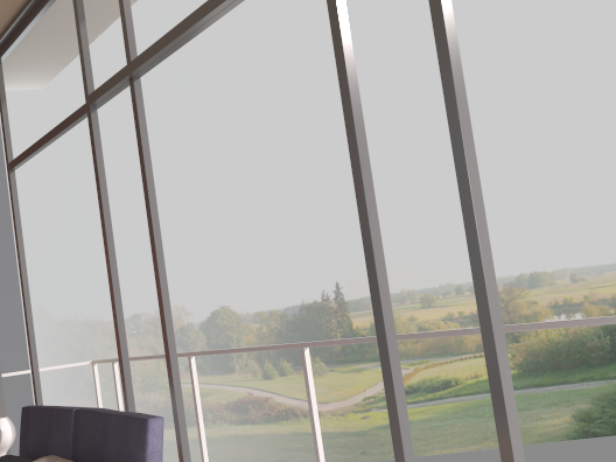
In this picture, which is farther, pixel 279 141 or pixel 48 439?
pixel 279 141

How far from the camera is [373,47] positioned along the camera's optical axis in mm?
24021

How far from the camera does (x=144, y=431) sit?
142 inches

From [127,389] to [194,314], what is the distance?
19.5 m

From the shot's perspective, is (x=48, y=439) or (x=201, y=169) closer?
(x=48, y=439)

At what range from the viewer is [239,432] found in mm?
24012

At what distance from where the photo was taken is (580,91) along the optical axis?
2328 cm

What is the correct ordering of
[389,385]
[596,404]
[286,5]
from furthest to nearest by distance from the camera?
[286,5], [596,404], [389,385]

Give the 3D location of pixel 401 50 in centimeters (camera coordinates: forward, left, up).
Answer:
(2393, -214, 413)

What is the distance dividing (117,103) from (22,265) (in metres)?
19.0

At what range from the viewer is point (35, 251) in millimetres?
25022

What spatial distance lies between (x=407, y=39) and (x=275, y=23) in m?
3.11

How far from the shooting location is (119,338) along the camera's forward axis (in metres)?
4.92

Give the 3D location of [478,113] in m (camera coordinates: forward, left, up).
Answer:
(23.58, -3.82, 2.63)

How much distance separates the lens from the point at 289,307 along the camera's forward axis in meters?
24.0

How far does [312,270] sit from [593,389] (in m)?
6.65

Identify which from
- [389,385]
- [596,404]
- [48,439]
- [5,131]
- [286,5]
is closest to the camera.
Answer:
[389,385]

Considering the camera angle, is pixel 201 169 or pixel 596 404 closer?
pixel 596 404

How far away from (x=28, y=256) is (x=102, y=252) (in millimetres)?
1908

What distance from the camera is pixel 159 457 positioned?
3.59 metres

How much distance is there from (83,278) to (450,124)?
22.8 meters

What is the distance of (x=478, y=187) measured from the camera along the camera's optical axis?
2737 mm

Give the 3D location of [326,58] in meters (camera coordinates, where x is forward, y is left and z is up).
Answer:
(24.18, -0.41, 4.01)
